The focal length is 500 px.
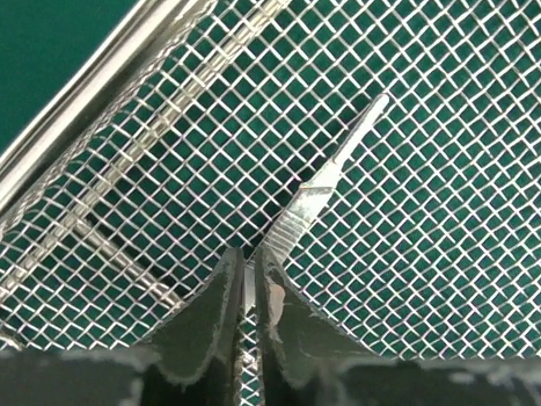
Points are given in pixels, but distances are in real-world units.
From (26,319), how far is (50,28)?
9.1 centimetres

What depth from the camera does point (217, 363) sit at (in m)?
0.06

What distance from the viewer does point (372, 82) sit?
14.0cm

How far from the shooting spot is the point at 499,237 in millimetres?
162

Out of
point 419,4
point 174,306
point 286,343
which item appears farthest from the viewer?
point 174,306

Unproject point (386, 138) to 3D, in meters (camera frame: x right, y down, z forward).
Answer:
(0.033, -0.019, 0.146)

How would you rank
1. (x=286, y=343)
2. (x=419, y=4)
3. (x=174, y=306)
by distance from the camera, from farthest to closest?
(x=174, y=306) > (x=419, y=4) > (x=286, y=343)

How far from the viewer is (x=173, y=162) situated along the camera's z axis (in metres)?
0.14

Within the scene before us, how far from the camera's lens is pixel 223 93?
0.14 metres

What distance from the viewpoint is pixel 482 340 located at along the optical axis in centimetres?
17.5

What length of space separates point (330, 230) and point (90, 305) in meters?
0.08

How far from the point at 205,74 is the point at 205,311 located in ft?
0.23

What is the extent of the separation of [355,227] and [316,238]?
1.2 cm

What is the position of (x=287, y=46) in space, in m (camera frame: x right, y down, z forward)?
(0.005, -0.042, 0.135)

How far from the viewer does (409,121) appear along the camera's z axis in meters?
0.14

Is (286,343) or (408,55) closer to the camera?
(286,343)

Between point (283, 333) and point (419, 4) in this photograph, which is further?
point (419, 4)

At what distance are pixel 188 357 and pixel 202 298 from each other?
0.03 metres

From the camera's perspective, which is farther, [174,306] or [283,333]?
[174,306]

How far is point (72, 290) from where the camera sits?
157 mm

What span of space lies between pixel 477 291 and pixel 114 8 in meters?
0.14

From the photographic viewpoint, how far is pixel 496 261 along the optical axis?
0.16 meters

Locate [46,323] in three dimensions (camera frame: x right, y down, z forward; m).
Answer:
(-0.072, 0.039, 0.159)
